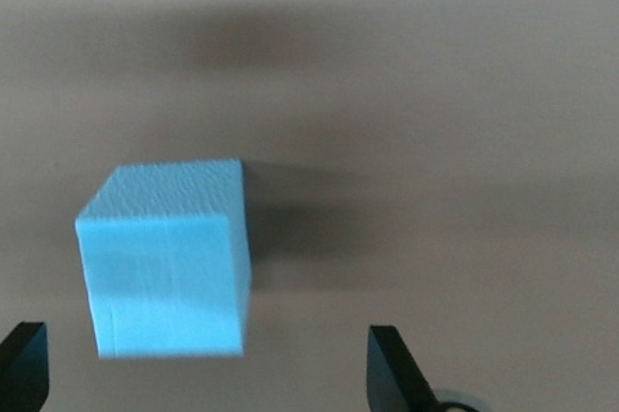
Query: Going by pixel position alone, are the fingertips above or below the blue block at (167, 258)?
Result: below
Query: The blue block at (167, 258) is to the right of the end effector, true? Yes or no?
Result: no
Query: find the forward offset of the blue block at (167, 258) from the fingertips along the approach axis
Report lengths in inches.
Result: 1.9 inches
